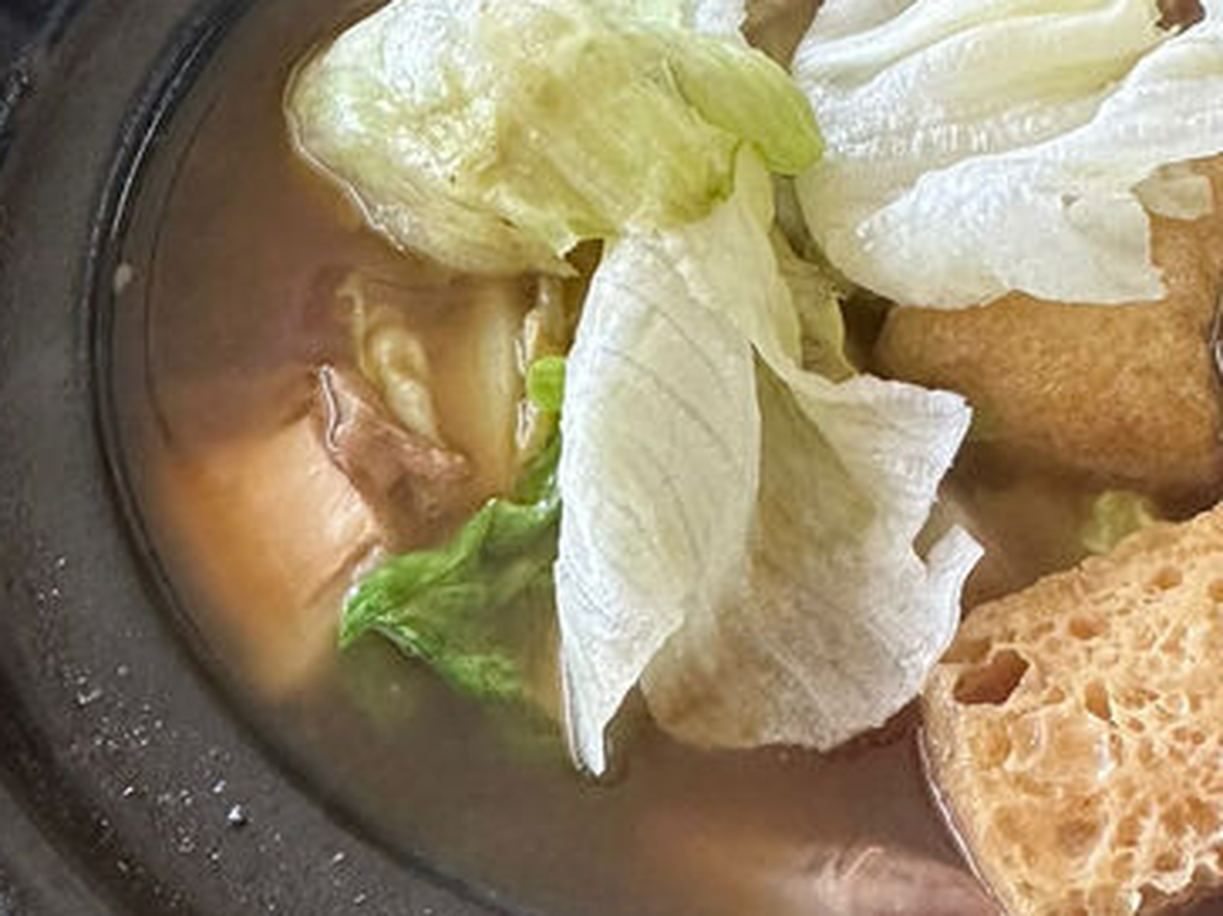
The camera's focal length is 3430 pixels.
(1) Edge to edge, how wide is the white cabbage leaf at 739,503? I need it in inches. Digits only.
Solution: 2.2
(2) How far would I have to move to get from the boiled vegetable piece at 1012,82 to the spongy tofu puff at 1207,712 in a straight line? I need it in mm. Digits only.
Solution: 80
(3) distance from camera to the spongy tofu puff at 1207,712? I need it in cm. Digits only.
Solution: 34.6
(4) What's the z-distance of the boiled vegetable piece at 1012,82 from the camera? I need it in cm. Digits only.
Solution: 38.7
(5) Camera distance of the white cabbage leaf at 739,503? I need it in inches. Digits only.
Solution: 14.2
